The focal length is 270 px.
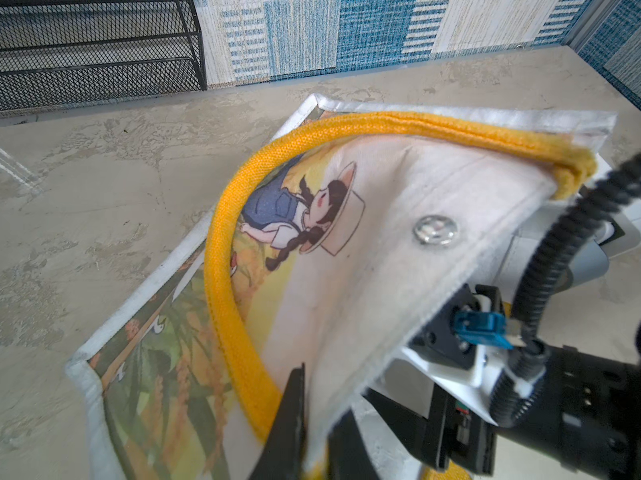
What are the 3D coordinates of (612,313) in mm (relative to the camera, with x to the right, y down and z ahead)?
(353, 82, 329)

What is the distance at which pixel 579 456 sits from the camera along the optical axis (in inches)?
5.42

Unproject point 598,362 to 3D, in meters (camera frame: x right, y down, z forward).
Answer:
(0.152, 0.062, 0.149)

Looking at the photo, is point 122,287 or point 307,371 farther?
point 122,287

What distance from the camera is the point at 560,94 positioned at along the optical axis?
20.43 inches

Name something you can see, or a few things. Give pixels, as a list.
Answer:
- yellow handle [221,233]

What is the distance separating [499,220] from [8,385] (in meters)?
0.439

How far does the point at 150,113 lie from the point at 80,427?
0.418 m

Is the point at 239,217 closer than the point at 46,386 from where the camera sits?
Yes

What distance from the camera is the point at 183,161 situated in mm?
405

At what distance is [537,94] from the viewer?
0.513 metres

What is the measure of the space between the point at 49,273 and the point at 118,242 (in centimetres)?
7.9

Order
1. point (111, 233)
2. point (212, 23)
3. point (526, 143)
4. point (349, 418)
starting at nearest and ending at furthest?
1. point (349, 418)
2. point (526, 143)
3. point (111, 233)
4. point (212, 23)

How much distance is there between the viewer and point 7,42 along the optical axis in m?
0.362

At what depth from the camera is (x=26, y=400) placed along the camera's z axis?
0.266 metres

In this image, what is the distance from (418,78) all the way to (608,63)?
44.1cm

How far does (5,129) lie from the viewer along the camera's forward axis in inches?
16.60

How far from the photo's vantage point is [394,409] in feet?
0.614
